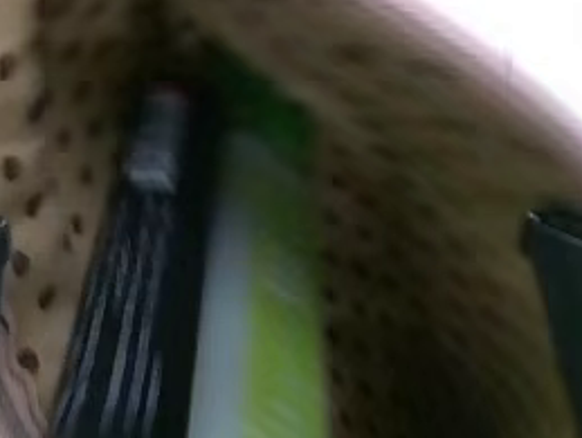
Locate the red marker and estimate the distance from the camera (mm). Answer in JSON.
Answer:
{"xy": [124, 414], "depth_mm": 104}

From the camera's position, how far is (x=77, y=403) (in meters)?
0.104

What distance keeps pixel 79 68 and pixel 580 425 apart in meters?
0.088

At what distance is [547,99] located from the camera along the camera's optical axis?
0.101 m

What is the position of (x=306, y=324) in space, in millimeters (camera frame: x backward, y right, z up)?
(-139, 2, -16)

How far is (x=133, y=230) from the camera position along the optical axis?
0.428 ft

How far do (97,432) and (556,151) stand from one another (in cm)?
6.1

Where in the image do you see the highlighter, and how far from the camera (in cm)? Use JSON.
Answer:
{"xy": [266, 367], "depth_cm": 13.0}

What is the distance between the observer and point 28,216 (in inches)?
5.12

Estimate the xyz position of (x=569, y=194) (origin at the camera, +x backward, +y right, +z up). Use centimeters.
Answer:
(-10.3, 3.1, 0.3)

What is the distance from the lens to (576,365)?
9.5 cm

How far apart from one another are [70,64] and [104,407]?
57 millimetres

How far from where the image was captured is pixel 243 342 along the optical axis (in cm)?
13.0

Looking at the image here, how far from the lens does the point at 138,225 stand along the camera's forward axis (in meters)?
0.131

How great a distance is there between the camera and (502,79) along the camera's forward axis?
9.9 centimetres
